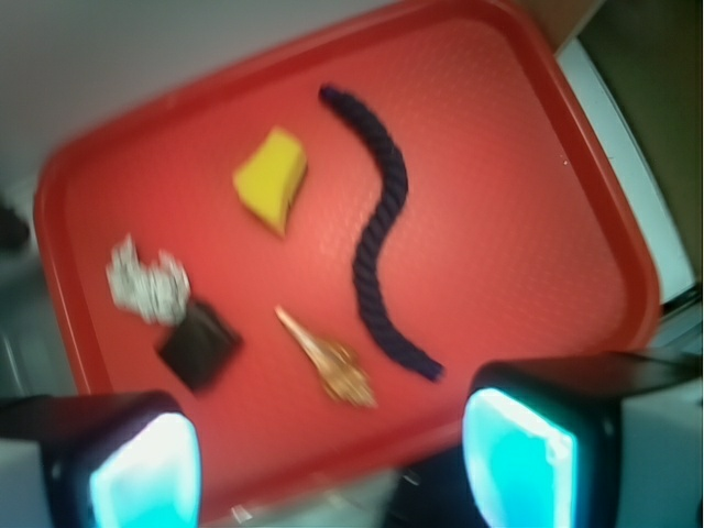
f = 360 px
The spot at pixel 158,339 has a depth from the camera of 10.2 in.
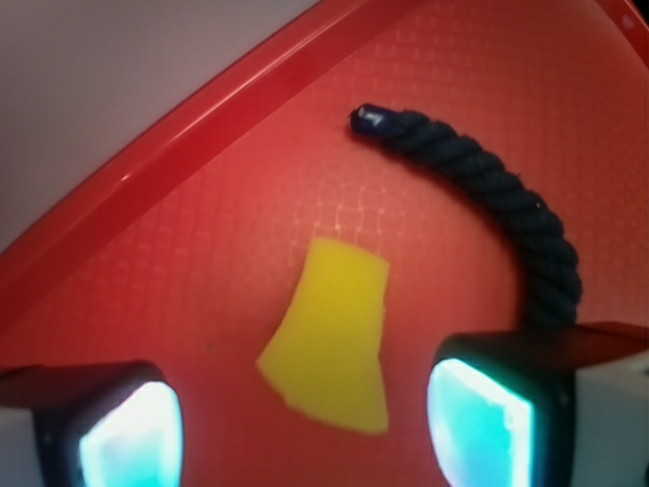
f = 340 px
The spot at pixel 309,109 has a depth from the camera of 5.5 in.
